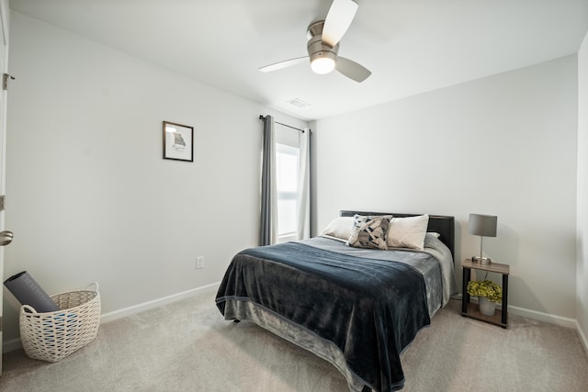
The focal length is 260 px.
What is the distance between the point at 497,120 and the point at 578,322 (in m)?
2.00

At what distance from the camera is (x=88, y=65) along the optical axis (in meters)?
2.29

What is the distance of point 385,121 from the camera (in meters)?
3.65

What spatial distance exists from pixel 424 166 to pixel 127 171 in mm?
3334

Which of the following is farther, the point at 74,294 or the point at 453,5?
the point at 74,294

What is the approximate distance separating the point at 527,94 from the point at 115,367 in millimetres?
4256

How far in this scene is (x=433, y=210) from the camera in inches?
127

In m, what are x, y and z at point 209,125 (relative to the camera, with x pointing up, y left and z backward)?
(0.85, 1.02, -3.17)

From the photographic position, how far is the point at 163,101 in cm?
276

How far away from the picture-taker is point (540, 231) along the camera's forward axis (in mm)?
2545

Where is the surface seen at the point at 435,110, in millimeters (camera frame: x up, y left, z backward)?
(1043, -1732, -3205)

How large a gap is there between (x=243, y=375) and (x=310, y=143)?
3471mm

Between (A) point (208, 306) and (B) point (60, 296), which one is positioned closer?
(B) point (60, 296)

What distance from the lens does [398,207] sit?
138 inches

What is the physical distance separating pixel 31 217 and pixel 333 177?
3476 millimetres

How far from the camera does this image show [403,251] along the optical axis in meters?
2.61

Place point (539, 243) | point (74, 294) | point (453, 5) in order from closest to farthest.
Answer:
1. point (453, 5)
2. point (74, 294)
3. point (539, 243)

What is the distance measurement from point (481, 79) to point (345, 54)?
1.64 metres

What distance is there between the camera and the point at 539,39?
7.17 feet

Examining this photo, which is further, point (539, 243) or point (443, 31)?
point (539, 243)

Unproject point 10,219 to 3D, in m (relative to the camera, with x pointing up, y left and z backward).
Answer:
(-0.18, 2.10, -1.94)

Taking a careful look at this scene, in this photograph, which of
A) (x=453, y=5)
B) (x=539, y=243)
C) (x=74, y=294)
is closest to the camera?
(x=453, y=5)

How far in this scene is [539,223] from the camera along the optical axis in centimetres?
255
